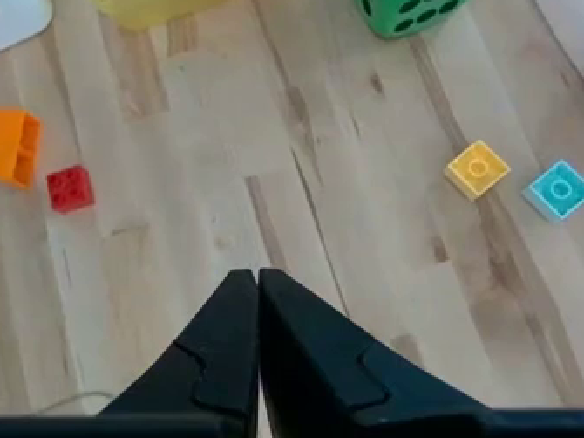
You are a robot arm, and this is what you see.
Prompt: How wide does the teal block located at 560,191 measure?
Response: 3.8 centimetres.

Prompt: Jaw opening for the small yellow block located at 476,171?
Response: 3.9 centimetres.

